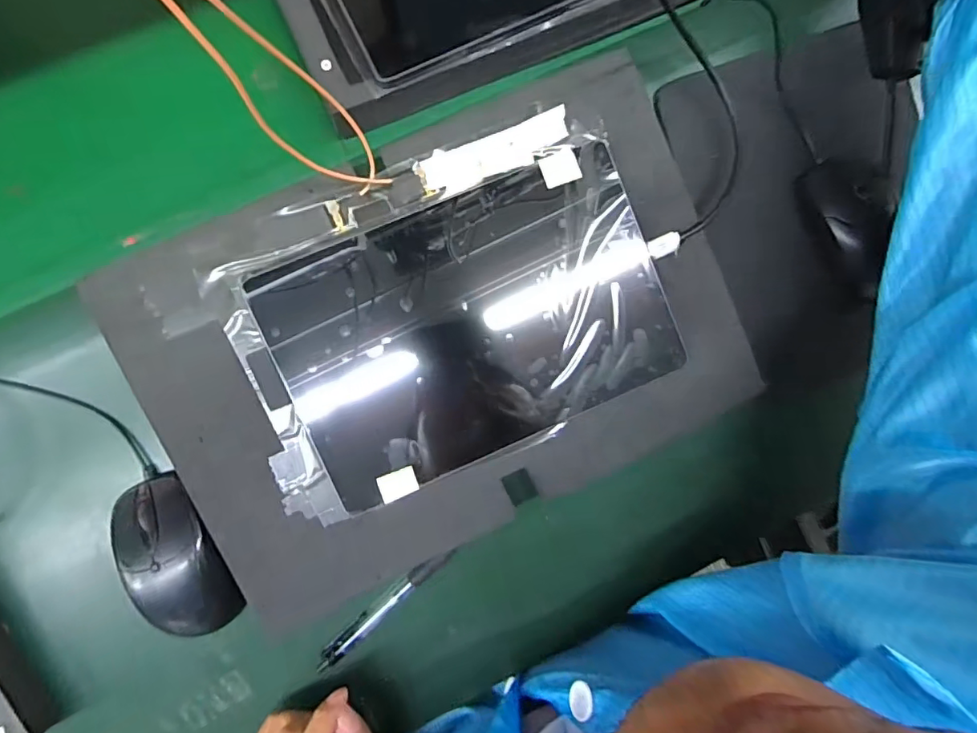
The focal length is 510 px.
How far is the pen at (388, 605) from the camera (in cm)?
36.2
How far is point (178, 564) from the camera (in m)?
0.320
